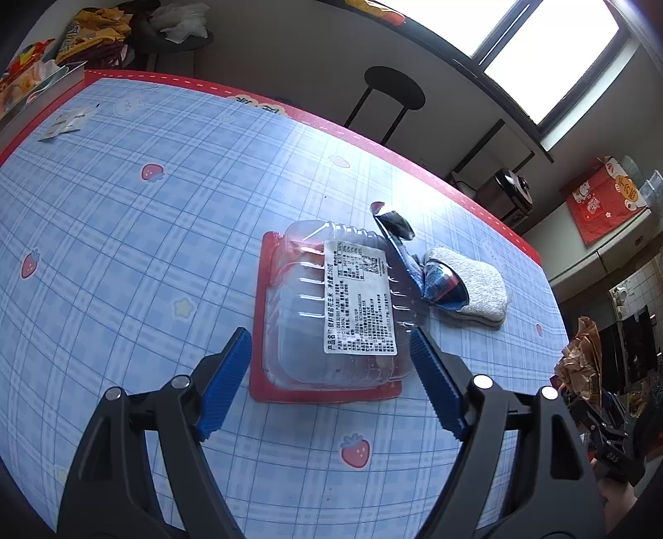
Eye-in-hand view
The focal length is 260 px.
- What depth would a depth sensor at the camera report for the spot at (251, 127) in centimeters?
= 27.8
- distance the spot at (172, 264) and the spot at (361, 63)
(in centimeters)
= 106.2
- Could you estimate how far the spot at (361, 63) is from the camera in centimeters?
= 79.4
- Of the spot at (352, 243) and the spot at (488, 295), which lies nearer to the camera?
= spot at (352, 243)
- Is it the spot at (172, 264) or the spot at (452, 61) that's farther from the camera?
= spot at (452, 61)
